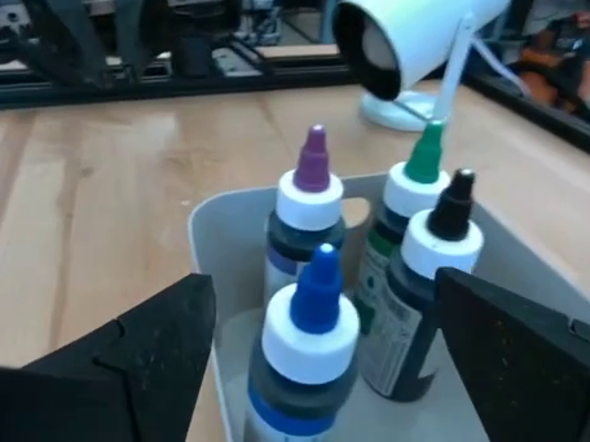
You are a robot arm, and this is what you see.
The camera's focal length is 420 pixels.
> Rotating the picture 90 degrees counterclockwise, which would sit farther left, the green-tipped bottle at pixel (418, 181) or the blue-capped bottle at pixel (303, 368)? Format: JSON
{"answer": "the green-tipped bottle"}
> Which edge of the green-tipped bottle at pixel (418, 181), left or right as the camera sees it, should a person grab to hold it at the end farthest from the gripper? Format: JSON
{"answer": "right"}
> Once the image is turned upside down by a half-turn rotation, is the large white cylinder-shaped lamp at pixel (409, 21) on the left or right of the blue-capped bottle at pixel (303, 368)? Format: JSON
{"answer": "left"}
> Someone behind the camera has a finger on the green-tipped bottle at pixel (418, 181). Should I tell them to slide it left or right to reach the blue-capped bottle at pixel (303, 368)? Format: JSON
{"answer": "left"}
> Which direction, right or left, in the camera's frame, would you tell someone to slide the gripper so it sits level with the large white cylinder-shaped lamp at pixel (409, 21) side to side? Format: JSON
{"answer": "right"}
